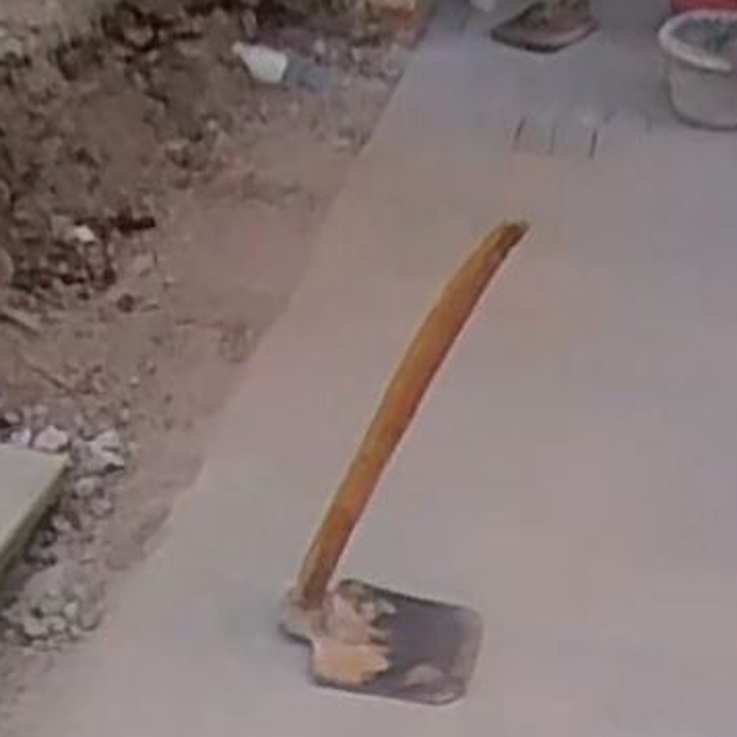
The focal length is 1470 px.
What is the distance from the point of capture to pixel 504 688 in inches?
71.15

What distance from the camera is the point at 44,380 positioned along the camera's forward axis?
231.1cm

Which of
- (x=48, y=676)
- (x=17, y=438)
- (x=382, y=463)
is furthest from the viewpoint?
(x=17, y=438)

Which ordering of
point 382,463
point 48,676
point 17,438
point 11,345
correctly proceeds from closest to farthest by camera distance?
point 382,463
point 48,676
point 17,438
point 11,345

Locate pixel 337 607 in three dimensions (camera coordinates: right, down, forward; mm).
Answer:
(-40, 305, 1851)

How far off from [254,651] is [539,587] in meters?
0.387

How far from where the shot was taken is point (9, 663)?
1.861 meters

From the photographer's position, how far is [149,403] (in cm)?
233.3

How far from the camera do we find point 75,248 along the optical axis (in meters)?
2.639

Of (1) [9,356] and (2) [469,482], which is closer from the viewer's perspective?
(2) [469,482]

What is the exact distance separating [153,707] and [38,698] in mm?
148

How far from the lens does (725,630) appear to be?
1.932 m

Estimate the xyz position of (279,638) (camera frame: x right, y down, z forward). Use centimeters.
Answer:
(-11.3, 34.4, 184.8)

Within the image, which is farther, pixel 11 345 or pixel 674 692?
pixel 11 345

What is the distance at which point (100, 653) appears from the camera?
1.839 m

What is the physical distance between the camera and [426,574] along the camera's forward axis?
1873 mm

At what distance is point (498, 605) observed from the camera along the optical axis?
1847 mm

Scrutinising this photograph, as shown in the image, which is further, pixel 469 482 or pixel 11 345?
pixel 11 345

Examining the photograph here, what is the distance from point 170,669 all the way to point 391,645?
0.278 m

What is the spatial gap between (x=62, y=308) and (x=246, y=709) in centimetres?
93.2

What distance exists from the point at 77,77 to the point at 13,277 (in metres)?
0.553

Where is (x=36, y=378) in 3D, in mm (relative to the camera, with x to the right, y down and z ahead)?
(-518, 17, 2306)

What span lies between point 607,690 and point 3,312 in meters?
1.169
